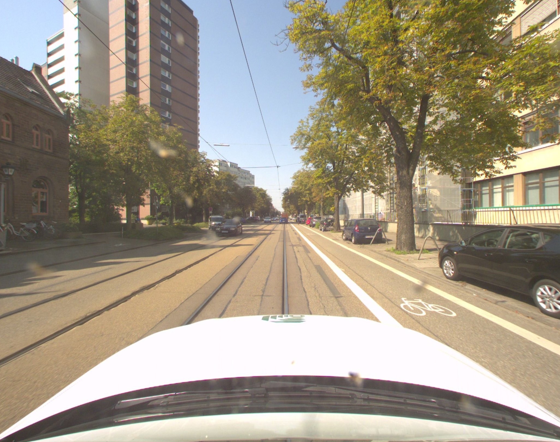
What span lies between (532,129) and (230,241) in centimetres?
1509

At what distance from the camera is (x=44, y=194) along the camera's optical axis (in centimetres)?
1703

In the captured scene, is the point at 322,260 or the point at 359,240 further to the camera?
the point at 359,240

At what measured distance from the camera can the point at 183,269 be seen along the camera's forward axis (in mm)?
8158

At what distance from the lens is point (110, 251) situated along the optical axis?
1321 centimetres

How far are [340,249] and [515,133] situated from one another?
25.6 ft

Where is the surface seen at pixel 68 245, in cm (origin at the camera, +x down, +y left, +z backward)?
(126, 1104, -1383)

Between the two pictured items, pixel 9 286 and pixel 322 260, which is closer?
pixel 9 286

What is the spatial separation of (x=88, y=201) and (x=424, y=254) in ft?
122

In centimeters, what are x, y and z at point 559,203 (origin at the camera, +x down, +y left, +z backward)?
(-118, -1865, -1759)

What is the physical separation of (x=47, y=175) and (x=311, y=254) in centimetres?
1760

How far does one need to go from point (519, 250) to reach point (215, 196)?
3784cm

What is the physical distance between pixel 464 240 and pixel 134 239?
19.9m

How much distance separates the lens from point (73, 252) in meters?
12.4

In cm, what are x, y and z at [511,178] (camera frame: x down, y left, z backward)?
(-342, -1878, -2136)

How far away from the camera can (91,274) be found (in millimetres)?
7576

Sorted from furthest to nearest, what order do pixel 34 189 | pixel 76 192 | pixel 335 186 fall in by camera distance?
pixel 76 192, pixel 335 186, pixel 34 189

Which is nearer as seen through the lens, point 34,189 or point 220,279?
point 220,279

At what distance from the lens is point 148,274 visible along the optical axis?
7458mm

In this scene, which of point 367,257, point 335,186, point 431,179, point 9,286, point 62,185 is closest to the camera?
point 9,286

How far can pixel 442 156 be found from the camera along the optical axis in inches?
456

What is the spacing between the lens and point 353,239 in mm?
16145

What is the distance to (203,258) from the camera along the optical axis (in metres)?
10.2
